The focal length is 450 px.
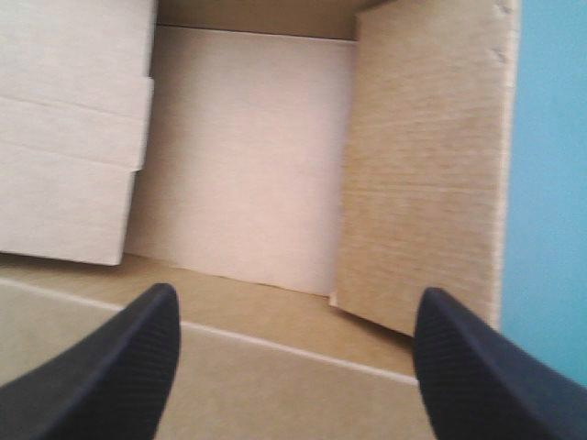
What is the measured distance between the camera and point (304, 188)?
315 mm

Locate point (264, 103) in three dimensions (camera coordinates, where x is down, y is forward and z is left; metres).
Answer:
(-0.068, 0.324, 0.020)

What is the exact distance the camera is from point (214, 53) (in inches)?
13.13

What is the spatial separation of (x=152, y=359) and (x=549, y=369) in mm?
80

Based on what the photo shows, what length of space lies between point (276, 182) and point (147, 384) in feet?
0.746

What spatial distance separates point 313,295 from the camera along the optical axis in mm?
309

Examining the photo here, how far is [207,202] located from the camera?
0.328m

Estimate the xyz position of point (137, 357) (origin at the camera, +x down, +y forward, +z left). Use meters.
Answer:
(0.032, 0.092, 0.031)

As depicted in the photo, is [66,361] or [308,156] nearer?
[66,361]

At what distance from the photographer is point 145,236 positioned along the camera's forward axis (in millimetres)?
335

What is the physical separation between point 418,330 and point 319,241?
0.194m

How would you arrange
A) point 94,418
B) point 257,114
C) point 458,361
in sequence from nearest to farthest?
point 94,418 → point 458,361 → point 257,114

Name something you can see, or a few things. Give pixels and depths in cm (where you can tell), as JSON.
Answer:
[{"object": "side wall", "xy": [426, 174]}, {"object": "tray floor", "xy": [242, 156], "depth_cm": 32.5}]

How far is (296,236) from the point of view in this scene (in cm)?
31.4

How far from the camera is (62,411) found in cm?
6.5

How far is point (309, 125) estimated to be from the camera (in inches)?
12.50

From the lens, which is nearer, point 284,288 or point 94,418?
point 94,418
